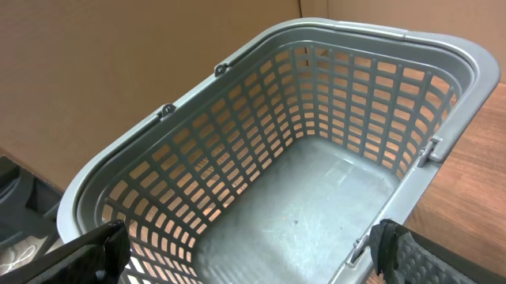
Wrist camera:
Input: what's the forward distance to the grey basket @ (x=250, y=181) from the fingertips along the gripper's axis
Answer in cm.
Output: Still 36 cm.
